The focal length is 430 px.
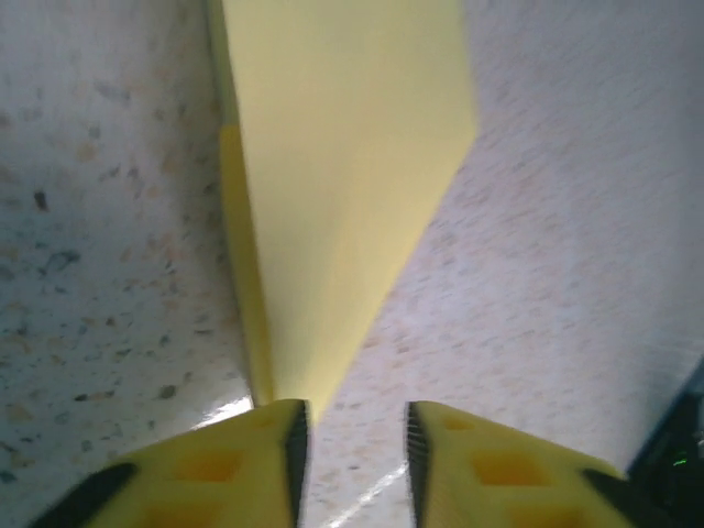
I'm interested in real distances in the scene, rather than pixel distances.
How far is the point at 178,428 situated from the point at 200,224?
0.159 ft

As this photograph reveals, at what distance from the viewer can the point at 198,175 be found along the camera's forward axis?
0.100 m

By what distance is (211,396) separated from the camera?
0.105 metres

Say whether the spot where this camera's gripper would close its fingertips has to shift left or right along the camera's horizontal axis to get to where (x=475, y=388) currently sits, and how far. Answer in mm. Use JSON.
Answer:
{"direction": "right", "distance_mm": 50}

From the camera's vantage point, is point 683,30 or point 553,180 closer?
point 553,180

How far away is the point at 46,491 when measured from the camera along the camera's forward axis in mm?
85

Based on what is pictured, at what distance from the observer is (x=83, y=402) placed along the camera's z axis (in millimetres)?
88

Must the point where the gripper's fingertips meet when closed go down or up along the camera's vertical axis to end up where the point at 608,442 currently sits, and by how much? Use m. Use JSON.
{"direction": "down", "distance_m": 0.081}

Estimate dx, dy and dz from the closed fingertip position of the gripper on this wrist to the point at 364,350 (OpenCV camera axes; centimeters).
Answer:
(0.3, -0.7, 4.3)

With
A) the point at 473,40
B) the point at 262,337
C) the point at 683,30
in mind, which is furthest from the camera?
the point at 683,30

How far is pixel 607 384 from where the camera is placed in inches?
10.42

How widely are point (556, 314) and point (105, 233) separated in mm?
202

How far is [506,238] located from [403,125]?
0.240 ft

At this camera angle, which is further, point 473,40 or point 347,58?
point 473,40

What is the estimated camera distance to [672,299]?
33.9 centimetres

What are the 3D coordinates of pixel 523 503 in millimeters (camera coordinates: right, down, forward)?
(23, 33, 57)

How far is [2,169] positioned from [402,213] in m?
0.104

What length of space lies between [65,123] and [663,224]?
1.212 ft

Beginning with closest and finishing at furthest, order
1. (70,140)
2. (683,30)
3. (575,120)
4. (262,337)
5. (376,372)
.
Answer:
(70,140)
(262,337)
(376,372)
(575,120)
(683,30)

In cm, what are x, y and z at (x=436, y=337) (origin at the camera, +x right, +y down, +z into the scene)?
(3.1, 2.7, 15.8)

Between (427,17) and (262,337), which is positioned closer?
(262,337)

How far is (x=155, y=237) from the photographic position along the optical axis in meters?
0.095

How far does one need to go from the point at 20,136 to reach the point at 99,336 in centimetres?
4.1

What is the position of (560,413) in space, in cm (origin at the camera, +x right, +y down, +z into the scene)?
(11.1, 7.9, 22.6)

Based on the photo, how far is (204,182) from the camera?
10.1 cm

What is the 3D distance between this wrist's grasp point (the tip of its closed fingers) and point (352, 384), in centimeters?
4.1

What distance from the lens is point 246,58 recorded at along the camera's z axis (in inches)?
4.15
